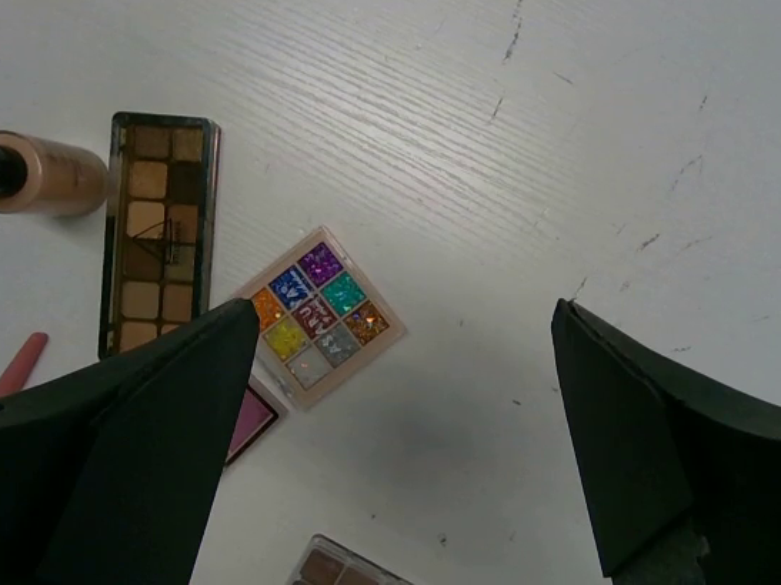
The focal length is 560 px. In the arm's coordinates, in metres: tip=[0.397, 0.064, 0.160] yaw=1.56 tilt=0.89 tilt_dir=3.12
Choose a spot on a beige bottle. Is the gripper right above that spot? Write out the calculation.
Beige bottle: pixel (19, 171)
Where the gripper would land: (411, 283)
Offset right in the picture: about -0.167 m
Offset up in the picture: about 0.050 m
Picture right, in the arm's axes = (cos(yaw), sin(yaw)) = (cos(1.56), sin(1.56)) = (0.011, 1.000)
Picture up, in the arm's axes = (-sin(yaw), cos(yaw)) = (-1.000, 0.011)
Move = offset right * picture right + offset up * picture up = -0.167 * (0.011, 1.000) + 0.050 * (-1.000, 0.011) = (-0.052, -0.166) m
New position = tip + move = (0.397, 0.064) + (-0.052, -0.166) = (0.345, -0.102) m
Distance to move = sqrt((-0.052)^2 + (-0.166)^2) = 0.174 m
Lined up (within 0.02 m)? 0.174 >= 0.02, so no
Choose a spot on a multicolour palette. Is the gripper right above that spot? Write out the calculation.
Multicolour palette: pixel (327, 321)
Where the gripper would land: (411, 283)
Offset right in the picture: about -0.044 m
Offset up in the picture: about -0.019 m
Picture right, in the arm's axes = (cos(yaw), sin(yaw)) = (cos(1.56), sin(1.56)) = (0.011, 1.000)
Picture up, in the arm's axes = (-sin(yaw), cos(yaw)) = (-1.000, 0.011)
Move = offset right * picture right + offset up * picture up = -0.044 * (0.011, 1.000) + (-0.019) * (-1.000, 0.011) = (0.019, -0.044) m
New position = tip + move = (0.397, 0.064) + (0.019, -0.044) = (0.416, 0.020) m
Distance to move = sqrt(0.019^2 + (-0.044)^2) = 0.048 m
Lined up (within 0.02 m)? 0.048 >= 0.02, so no
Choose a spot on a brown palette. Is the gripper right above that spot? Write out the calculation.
Brown palette: pixel (164, 156)
Where the gripper would land: (411, 283)
Offset right in the picture: about -0.128 m
Offset up in the picture: about 0.066 m
Picture right, in the arm's axes = (cos(yaw), sin(yaw)) = (cos(1.56), sin(1.56)) = (0.011, 1.000)
Picture up, in the arm's axes = (-sin(yaw), cos(yaw)) = (-1.000, 0.011)
Move = offset right * picture right + offset up * picture up = -0.128 * (0.011, 1.000) + 0.066 * (-1.000, 0.011) = (-0.067, -0.127) m
New position = tip + move = (0.397, 0.064) + (-0.067, -0.127) = (0.330, -0.063) m
Distance to move = sqrt((-0.067)^2 + (-0.127)^2) = 0.144 m
Lined up (within 0.02 m)? 0.144 >= 0.02, so no
